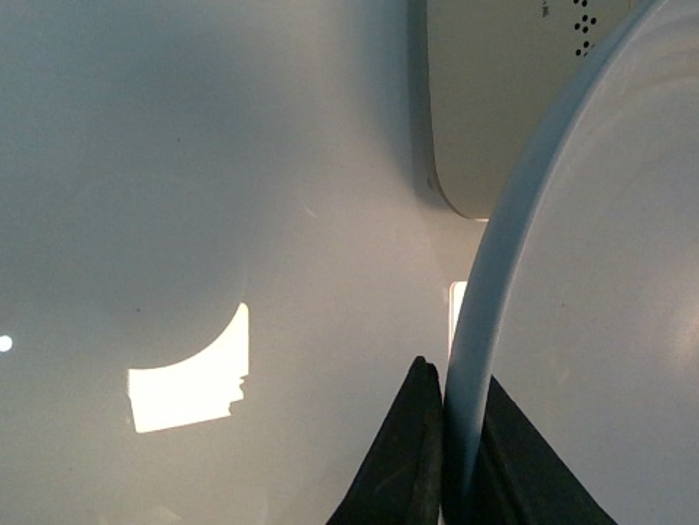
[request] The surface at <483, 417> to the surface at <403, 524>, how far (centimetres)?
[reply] The surface at <483, 417> and the surface at <403, 524> sit about 2.2 cm from each other.
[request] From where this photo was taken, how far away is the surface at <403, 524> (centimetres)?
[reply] Seen from the camera, the surface at <403, 524> lies at a depth of 6.5 cm.
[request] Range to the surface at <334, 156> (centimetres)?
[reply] The surface at <334, 156> appears at a camera distance of 38.0 cm.
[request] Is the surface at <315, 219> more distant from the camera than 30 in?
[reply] No.
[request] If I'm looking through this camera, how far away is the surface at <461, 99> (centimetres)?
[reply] The estimated depth of the surface at <461, 99> from the camera is 37.0 cm.
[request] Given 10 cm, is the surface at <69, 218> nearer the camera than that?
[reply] No.
